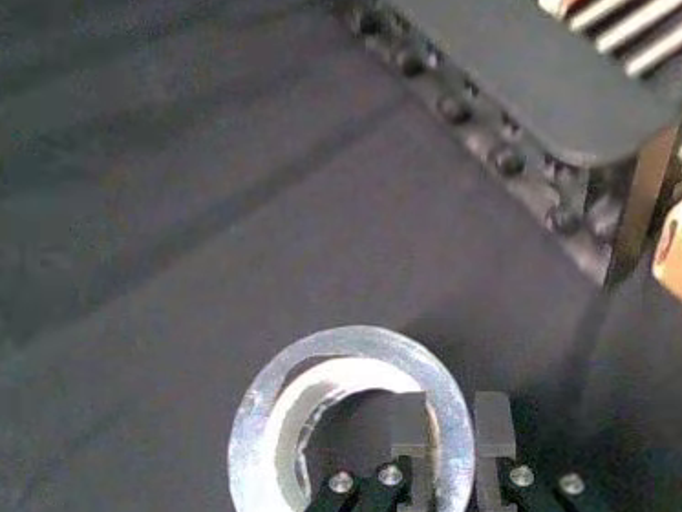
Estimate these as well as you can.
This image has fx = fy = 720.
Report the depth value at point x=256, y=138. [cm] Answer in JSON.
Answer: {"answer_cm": 30.1}
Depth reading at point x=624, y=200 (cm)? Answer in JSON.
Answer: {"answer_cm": 18.7}
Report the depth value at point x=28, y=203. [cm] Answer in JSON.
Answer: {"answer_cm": 31.4}
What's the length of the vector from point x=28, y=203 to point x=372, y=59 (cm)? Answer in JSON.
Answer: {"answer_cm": 15.6}
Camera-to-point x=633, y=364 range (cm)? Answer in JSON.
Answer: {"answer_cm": 22.1}
